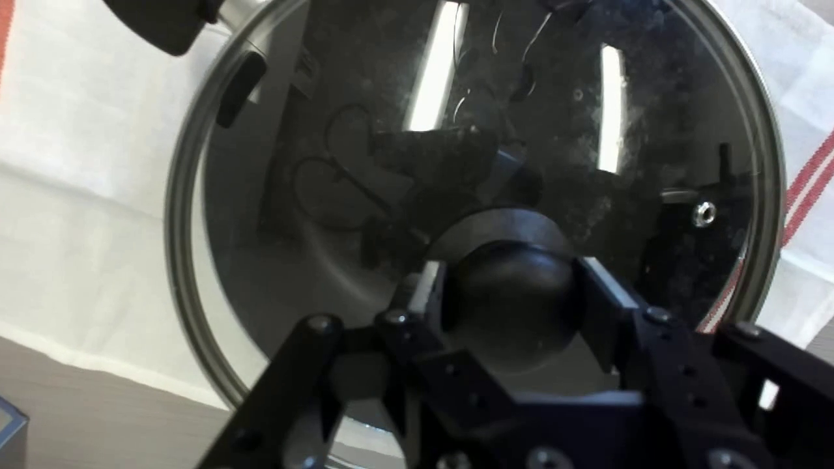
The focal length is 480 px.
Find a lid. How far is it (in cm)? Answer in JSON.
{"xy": [575, 109], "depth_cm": 19.1}
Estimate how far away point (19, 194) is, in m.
0.292
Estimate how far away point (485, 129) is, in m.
0.191
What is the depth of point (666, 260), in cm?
20.3
